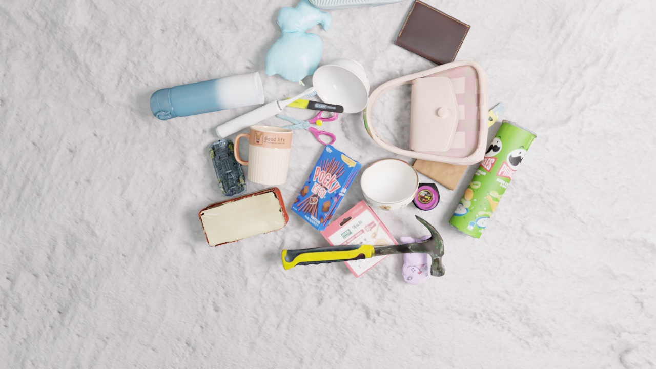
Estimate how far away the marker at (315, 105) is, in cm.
93.8
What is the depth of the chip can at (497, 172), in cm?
93.4
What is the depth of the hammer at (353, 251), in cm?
94.0
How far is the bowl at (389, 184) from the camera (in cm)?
93.9
